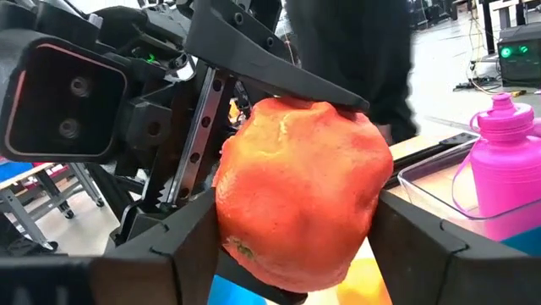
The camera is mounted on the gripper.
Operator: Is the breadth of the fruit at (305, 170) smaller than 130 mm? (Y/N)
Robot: Y
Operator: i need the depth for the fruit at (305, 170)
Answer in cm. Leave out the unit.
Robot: 8.2
